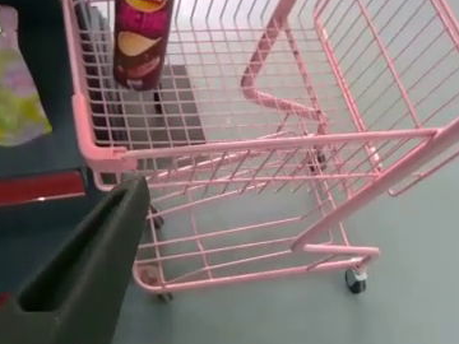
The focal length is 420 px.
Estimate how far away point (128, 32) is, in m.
0.493
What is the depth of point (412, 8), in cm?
175.9
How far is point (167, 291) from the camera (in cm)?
96.5
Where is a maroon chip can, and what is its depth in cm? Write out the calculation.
Location: (144, 27)
Edges: (115, 29), (168, 34)
Size in the image = sqrt((168 - 115)^2 + (34 - 29)^2) = 53 px
Actual size: about 6.1 cm
Distance from the camera = focal length * actual size / size in the image = 420 * 6.1 / 53 = 48.3 cm
